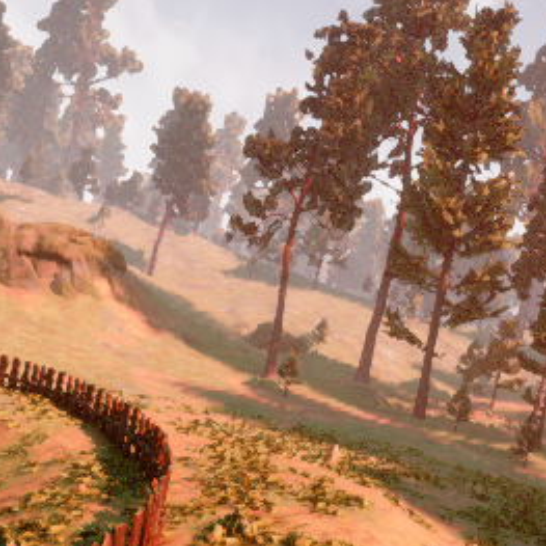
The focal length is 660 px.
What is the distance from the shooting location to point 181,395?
4090 cm

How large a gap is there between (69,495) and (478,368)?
5146 cm

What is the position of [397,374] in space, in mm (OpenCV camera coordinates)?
(13658, 11375, 70487)

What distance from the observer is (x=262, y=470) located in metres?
17.1

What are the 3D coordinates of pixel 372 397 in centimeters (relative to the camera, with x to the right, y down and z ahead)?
(874, 1105, 5613)

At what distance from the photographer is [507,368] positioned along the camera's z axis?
58.6 m

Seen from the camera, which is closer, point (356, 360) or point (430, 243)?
point (430, 243)

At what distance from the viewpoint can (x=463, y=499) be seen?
85.0ft

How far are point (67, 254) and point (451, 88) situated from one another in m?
34.5

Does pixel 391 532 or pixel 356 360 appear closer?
pixel 391 532

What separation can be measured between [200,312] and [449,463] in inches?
1817

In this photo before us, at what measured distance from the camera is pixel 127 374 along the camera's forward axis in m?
43.4

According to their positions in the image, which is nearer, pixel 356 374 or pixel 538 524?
pixel 538 524

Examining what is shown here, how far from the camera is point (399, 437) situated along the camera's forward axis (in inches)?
1679

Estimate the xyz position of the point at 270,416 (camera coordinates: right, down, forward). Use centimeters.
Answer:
(-6, 903, 4016)

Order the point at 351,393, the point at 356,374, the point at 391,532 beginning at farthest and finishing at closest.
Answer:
the point at 356,374 > the point at 351,393 > the point at 391,532

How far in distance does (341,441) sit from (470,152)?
1055 inches

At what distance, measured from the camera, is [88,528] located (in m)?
12.8

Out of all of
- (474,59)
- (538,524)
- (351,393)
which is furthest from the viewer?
(351,393)

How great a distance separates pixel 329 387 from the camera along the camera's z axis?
56663 mm

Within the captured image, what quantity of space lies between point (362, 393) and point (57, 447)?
135 ft

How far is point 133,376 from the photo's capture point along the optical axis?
4342cm

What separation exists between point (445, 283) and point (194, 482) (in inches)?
1575
